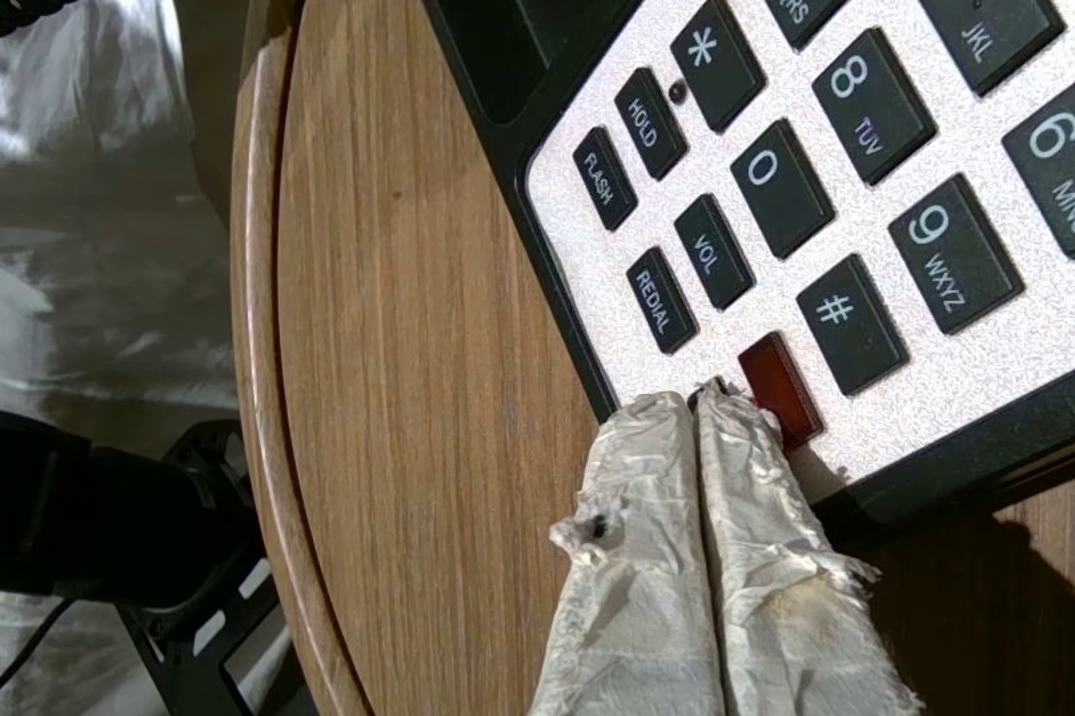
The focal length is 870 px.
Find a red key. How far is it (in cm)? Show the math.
Location: (781, 390)
Edge pixels: (756, 343), (805, 444)
Apparent size = √((805 − 756)² + (444 − 343)²) = 112 px
Actual size ≈ 1.5 cm
Depth = focal length × actual size / apparent size = 870 × 1.5 / 112 = 11.7 cm
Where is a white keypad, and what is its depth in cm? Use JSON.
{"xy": [933, 149], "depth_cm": 9.4}
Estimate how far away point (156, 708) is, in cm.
81.8
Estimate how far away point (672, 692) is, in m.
0.078
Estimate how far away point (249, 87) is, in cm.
27.7
